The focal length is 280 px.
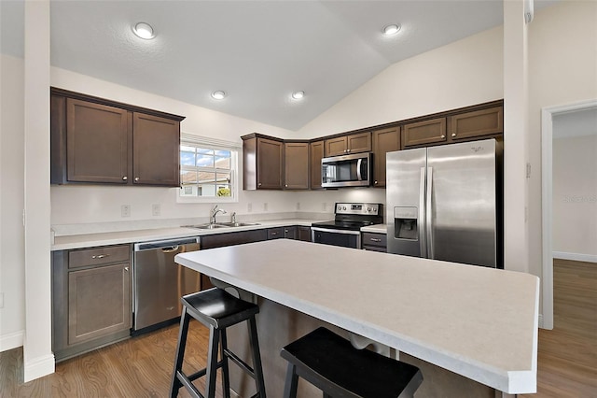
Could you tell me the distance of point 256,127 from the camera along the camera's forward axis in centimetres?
447

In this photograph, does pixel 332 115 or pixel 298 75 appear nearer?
pixel 298 75

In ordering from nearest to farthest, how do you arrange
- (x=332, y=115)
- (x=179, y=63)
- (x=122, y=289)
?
(x=122, y=289) < (x=179, y=63) < (x=332, y=115)

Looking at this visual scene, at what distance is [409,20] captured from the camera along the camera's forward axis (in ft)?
9.82

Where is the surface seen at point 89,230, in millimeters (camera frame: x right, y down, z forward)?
(-2101, 314, 2832)

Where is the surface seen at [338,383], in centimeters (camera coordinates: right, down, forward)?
(12, 56, 86)

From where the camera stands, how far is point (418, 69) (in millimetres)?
3674

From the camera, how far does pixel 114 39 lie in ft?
8.38

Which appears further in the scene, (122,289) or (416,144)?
(416,144)

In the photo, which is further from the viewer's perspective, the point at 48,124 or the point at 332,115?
the point at 332,115

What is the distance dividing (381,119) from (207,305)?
3469 millimetres

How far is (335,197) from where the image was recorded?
179 inches

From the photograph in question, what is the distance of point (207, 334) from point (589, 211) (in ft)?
22.9

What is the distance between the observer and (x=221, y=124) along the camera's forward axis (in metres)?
4.03

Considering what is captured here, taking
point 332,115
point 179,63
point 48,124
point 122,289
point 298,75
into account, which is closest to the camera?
point 48,124

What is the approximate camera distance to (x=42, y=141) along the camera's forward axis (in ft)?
6.81

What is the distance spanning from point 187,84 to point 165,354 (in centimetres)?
282

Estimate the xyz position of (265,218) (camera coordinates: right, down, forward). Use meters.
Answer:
(-0.54, 0.31, 4.60)

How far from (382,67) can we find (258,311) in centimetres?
373

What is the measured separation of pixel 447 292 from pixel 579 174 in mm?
6695

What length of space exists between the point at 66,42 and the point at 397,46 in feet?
11.3

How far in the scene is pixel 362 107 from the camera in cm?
422

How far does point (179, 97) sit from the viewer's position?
11.5 ft
